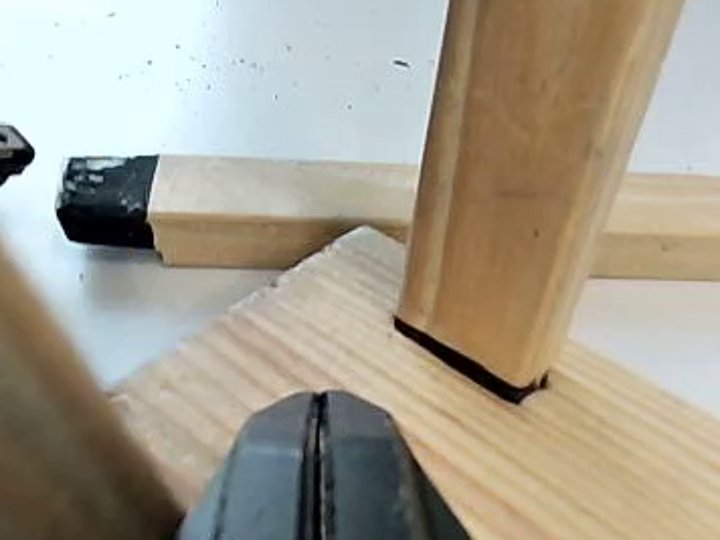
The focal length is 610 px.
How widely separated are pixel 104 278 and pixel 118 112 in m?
0.109

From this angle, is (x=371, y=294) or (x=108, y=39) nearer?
(x=371, y=294)

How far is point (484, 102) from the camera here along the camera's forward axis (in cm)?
12.3

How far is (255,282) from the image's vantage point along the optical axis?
0.195m

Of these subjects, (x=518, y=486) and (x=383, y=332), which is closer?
(x=518, y=486)

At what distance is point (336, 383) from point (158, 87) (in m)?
0.208

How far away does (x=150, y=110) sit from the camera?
0.277 metres

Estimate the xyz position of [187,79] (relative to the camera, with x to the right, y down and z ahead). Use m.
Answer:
(-0.081, -0.087, 0.301)

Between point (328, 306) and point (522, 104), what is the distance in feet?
0.214

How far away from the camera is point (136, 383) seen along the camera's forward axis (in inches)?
5.15

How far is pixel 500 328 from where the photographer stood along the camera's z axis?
0.135 m

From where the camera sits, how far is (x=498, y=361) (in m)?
0.137

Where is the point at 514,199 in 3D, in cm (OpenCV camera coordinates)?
(3.0, -1.3, 12.5)

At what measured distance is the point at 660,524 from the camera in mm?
115

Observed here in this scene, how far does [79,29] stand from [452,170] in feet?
0.914

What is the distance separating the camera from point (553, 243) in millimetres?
122

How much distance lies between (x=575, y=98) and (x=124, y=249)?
14.7 centimetres

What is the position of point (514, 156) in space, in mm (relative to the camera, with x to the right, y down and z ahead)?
(29, -21, 122)

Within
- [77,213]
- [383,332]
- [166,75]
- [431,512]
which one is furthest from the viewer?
[166,75]

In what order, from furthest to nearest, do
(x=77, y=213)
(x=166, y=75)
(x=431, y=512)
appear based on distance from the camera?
1. (x=166, y=75)
2. (x=77, y=213)
3. (x=431, y=512)

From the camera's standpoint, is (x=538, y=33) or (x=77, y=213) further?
(x=77, y=213)

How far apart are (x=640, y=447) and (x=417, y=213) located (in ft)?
0.231

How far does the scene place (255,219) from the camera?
7.41 inches
